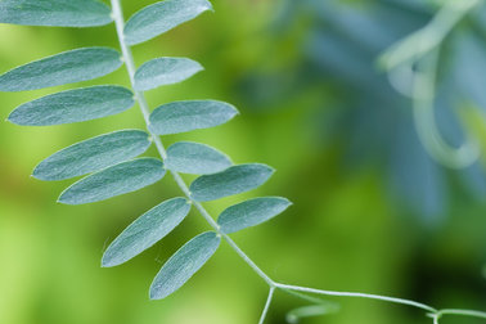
### Point <23, 115> is how far from point <193, 5>? In inches, please.
Roughly 1.1 inches.

### Looking at this photo, what's the depth of the green leaflet at <73, 106>? In inches, please.
Roughly 6.9 inches from the viewpoint.

### Estimate how far from the lens point <178, 13> is. In inches, please.
Approximately 6.9 inches.

### Based on this photo, what's the distance between the green leaflet at <73, 106> and point <449, 22>? In inches, please.
About 4.4 inches apart.

### Farther one, point <449, 22> or point <23, 115>?
That's point <449, 22>.

### Guess how far point <193, 5> is from the lens. In inches, please.
Roughly 6.8 inches from the viewpoint.

